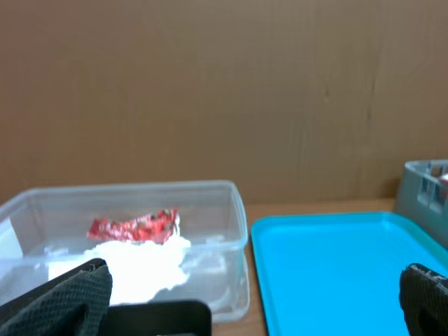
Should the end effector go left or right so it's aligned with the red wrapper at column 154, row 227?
Left.

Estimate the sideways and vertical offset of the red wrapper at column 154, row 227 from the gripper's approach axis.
16.3cm to the left and 22.3cm down.

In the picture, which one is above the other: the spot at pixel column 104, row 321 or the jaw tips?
The jaw tips.

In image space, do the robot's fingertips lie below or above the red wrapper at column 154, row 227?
Below.

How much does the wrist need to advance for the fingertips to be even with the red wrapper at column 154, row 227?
32.0cm.

